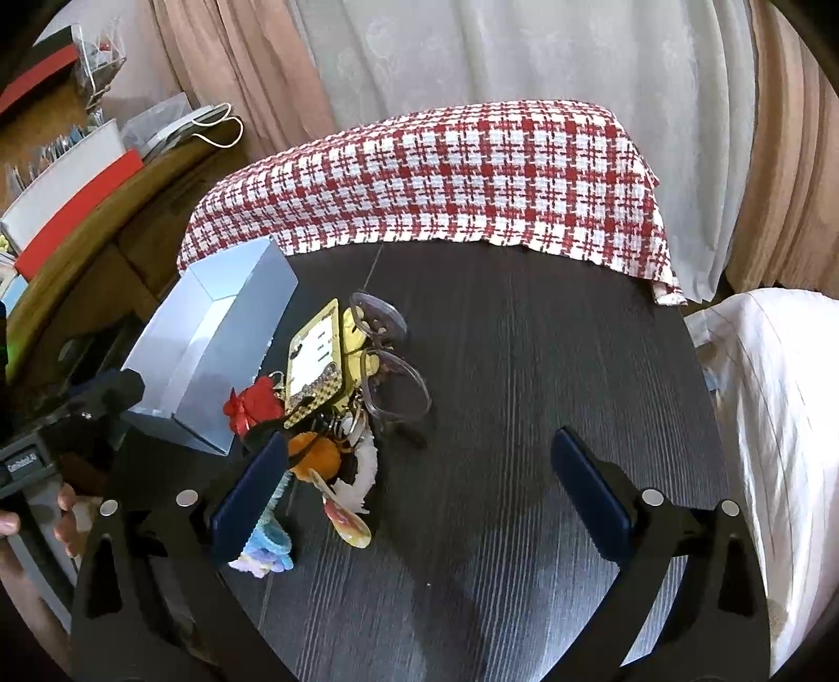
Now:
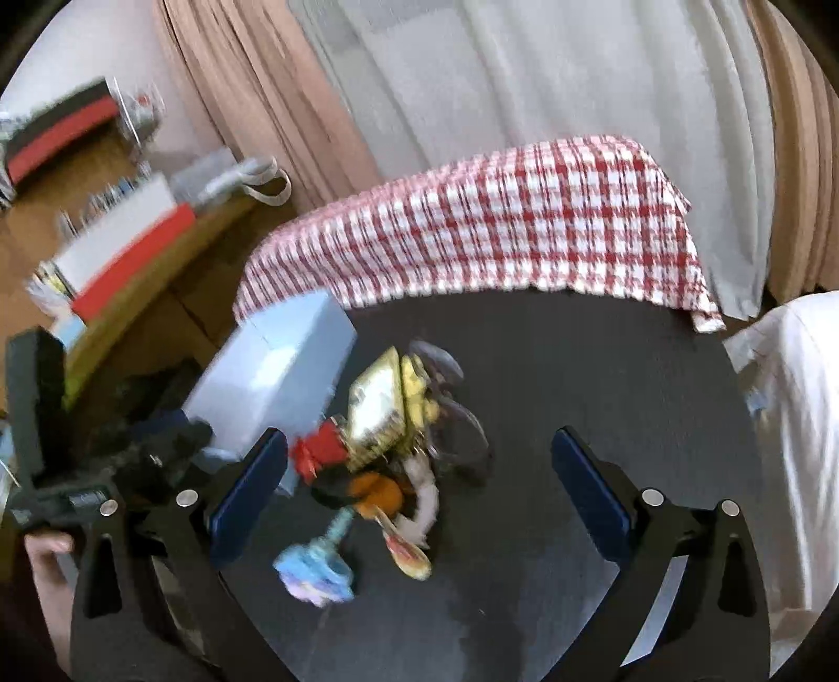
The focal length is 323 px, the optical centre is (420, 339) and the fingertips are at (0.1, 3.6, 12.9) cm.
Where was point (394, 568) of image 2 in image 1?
[334, 535]
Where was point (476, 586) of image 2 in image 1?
[422, 557]
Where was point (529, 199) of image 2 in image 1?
[490, 153]
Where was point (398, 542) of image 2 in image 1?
[335, 508]
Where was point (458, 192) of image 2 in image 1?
[415, 141]
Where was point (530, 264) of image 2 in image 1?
[484, 220]
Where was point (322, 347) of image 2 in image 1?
[262, 297]
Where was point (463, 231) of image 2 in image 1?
[417, 182]
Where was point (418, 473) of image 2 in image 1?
[356, 432]
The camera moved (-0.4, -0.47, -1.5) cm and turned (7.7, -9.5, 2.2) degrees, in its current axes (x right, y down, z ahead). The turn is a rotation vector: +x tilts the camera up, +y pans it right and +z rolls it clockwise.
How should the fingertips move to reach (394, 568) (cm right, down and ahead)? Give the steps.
In image 1: (334, 535)
Lens distortion: too large to triangulate
Estimated depth ≈ 16.8 cm
Right of the camera ≈ -1.6 cm
Down from the camera ≈ 14.7 cm
From the fingertips = (right, down, depth) - fingertips = (-1.6, 14.7, 16.8) - (0.1, 3.6, 12.9) = (-1.7, 11.1, 3.9) cm
Between the fingers? no
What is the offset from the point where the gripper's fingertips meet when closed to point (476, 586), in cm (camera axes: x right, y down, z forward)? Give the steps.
In image 1: (422, 557)
Lens distortion: too large to triangulate
Estimated depth ≈ 14.2 cm
Right of the camera ≈ 3.2 cm
Down from the camera ≈ 14.2 cm
From the fingertips = (right, down, depth) - fingertips = (3.2, 14.2, 14.2) - (0.1, 3.6, 12.9) = (3.1, 10.6, 1.3) cm
Between the fingers? no
